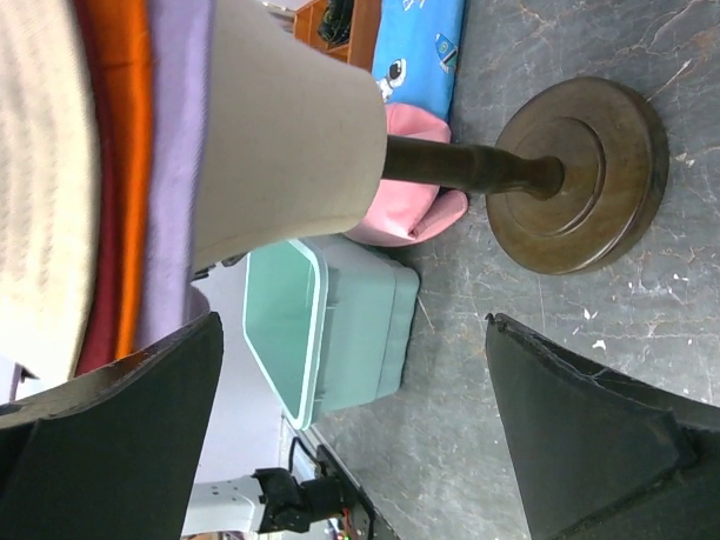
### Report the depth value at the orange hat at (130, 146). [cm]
13.1 cm

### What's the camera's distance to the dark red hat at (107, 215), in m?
0.132 m

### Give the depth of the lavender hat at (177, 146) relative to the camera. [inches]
5.3 in

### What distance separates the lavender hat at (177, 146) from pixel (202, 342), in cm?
5.8 cm

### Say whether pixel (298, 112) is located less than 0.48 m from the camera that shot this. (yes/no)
yes

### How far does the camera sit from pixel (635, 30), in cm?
32.8 cm

